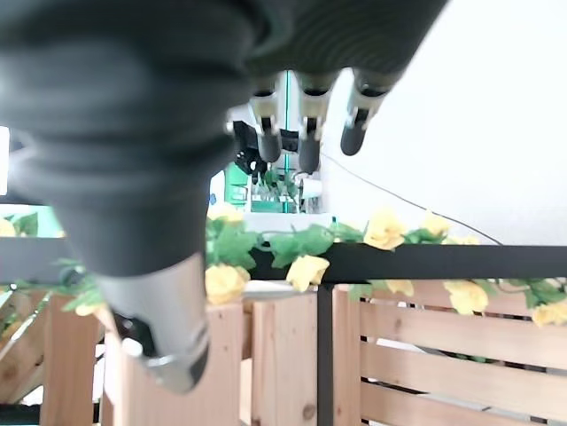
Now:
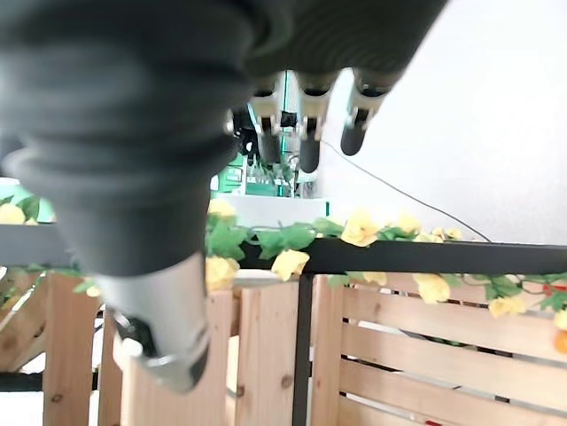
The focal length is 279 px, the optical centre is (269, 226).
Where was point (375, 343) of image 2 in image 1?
[396, 363]
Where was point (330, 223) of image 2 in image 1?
[347, 227]
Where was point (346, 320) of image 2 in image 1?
[365, 339]
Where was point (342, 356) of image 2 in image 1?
[362, 379]
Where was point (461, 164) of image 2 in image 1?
[469, 173]
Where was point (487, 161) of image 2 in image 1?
[496, 168]
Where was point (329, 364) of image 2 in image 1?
[348, 388]
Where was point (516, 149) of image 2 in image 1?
[525, 154]
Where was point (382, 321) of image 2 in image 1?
[403, 338]
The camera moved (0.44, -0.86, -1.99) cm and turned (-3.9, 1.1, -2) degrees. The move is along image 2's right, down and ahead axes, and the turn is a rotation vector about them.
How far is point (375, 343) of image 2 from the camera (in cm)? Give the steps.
Same point in image 1: (396, 363)
Lens distortion: small
Without the rotation = (396, 363) rotated by (3.9, -1.1, 2) degrees = (382, 343)
Shift in x = 382 - 375 = 7 px, too small to triangulate
Depth ~ 47.7 cm
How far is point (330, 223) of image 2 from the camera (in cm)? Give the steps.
Same point in image 1: (347, 227)
Lens distortion: small
Without the rotation = (347, 227) rotated by (3.9, -1.1, 2) degrees = (342, 211)
Shift in x = 342 - 330 = 12 px
Pixels from centre = 342 - 269 = 73 px
Depth = (focal length * move right - pixels from centre * move ahead) / shift = (279 * 0.44 - 73 * (-1.99)) / 12 = (122.76 - (-145.27)) / 12 = 268.03 / 12 = 22.3 cm
